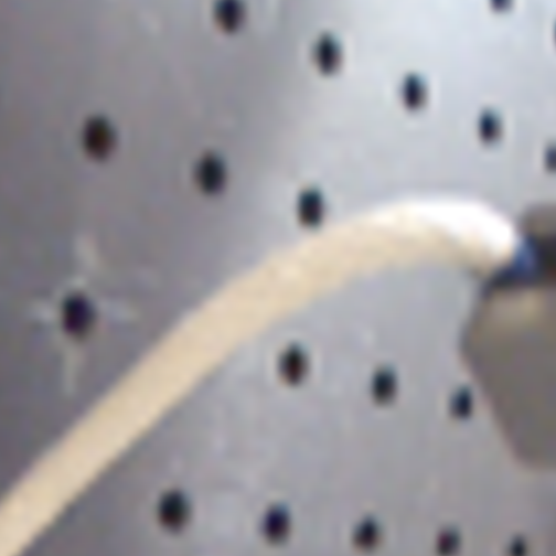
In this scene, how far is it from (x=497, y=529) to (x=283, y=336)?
0.241 ft

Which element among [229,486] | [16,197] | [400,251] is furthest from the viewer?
[229,486]

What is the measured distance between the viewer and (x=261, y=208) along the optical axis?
0.225 m

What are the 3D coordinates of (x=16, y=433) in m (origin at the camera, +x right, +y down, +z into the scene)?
(-0.046, 0.020, 0.194)

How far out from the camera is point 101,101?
0.204 metres

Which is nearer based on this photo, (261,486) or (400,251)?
(400,251)

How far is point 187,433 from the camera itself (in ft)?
0.705

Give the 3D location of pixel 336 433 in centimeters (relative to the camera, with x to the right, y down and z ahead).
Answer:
(1.2, 2.5, 23.7)

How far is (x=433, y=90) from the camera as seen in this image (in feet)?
0.826

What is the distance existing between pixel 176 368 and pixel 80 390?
68mm

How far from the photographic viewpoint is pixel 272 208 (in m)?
0.226

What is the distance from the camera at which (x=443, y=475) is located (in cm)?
25.5

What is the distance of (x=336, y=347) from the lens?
23.6 cm

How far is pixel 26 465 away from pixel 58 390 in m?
0.012

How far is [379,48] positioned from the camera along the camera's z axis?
0.242 metres

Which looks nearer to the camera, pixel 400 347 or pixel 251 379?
pixel 251 379

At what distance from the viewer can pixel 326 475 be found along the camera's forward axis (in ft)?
0.771

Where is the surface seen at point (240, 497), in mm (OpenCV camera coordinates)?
(-7, 33, 222)

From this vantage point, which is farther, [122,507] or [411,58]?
[411,58]

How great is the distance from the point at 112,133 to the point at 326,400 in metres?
0.063

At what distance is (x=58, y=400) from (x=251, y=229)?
4.8 centimetres

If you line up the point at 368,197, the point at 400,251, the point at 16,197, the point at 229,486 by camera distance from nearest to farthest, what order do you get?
the point at 400,251, the point at 16,197, the point at 229,486, the point at 368,197
